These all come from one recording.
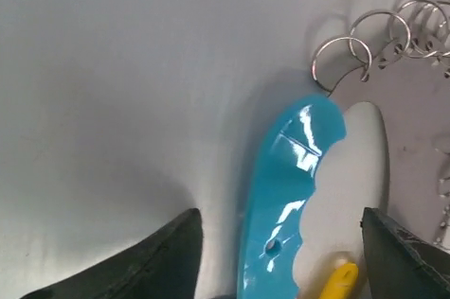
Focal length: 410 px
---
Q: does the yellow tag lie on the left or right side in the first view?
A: right
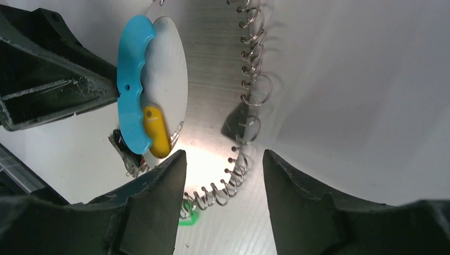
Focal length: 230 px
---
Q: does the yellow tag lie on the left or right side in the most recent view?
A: left
